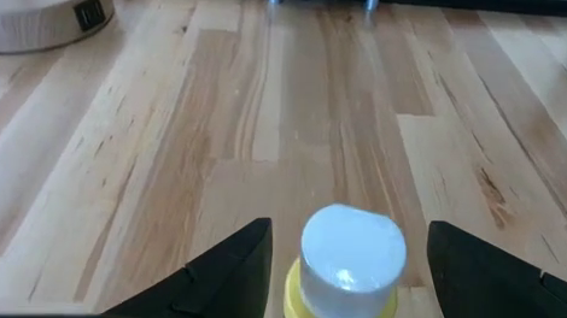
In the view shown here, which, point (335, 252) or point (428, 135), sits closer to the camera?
point (335, 252)

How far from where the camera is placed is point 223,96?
30.2cm

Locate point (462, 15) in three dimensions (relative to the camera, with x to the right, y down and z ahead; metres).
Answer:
(0.202, -0.163, 0.430)

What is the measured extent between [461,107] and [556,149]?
76 mm

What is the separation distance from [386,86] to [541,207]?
150mm

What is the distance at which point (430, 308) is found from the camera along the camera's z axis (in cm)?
18.5

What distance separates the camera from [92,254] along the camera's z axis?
20.4 centimetres

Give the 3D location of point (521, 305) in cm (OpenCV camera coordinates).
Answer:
(4.0, 2.5, 6.2)

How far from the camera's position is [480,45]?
1.251 ft

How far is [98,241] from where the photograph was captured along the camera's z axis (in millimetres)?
210

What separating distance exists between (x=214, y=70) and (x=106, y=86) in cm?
8.1

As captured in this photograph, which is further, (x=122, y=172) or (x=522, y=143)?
(x=522, y=143)

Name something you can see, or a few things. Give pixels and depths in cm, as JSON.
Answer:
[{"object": "small yellow white-capped paint bottle", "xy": [338, 288], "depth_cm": 9.1}]

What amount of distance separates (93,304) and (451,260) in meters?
0.17

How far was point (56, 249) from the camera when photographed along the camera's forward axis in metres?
0.21

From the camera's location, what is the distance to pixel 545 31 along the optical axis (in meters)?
0.41

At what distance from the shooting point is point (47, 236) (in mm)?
211

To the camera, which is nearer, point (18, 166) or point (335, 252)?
point (335, 252)
